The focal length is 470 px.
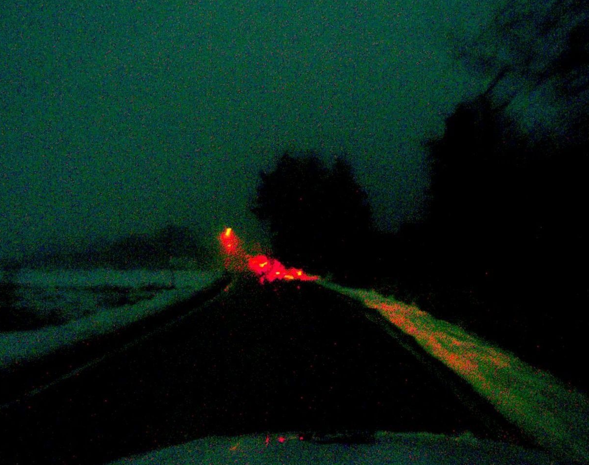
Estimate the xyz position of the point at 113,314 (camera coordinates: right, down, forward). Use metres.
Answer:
(-4.81, 2.24, 13.33)

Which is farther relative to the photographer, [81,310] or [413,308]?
[81,310]

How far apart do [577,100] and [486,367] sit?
3.67 m

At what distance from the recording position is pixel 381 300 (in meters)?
14.5

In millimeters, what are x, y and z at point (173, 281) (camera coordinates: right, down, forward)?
(-5653, 2421, 23725)

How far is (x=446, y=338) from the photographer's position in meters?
7.88

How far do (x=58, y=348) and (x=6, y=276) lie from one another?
11.3 feet

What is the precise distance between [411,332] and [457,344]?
4.50 ft

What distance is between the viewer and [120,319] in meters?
12.0

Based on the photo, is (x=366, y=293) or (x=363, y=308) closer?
(x=363, y=308)

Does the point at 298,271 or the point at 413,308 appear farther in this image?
the point at 298,271

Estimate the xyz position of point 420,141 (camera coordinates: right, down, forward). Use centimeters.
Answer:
(380, -260, 1360)

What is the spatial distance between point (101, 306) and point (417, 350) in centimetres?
1093

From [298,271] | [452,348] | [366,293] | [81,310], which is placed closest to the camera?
[452,348]

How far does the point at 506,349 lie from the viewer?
6986 mm

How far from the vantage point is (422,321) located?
992cm

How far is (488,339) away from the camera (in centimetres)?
799

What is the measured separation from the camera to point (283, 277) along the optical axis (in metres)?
28.7

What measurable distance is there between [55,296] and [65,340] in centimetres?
1135

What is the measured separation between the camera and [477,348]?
7.00 metres

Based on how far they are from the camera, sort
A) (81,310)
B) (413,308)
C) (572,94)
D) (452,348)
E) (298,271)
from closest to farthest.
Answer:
(572,94), (452,348), (413,308), (81,310), (298,271)

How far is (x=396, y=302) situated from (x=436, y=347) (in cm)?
676

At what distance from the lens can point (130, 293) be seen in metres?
20.7
